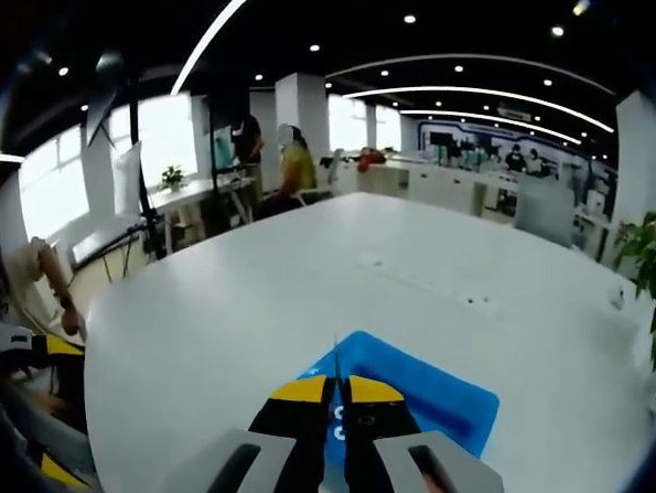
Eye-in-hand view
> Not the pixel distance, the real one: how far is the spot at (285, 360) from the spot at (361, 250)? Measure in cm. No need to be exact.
Roughly 32cm.
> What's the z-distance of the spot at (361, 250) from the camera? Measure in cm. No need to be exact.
Roughly 53cm.
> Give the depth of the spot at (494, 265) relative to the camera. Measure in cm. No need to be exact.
Roughly 44cm.
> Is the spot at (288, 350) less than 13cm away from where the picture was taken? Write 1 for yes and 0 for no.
0
